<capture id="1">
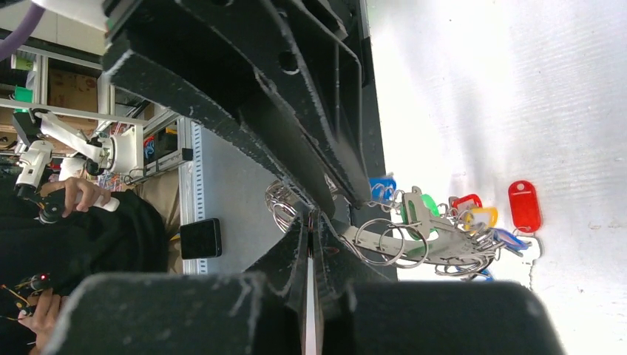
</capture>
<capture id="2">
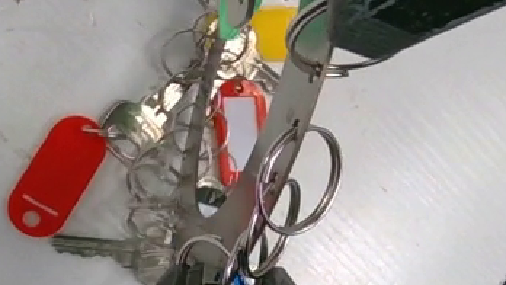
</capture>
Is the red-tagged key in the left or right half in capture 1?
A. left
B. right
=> B. right
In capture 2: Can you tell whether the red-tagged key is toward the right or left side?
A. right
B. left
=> B. left
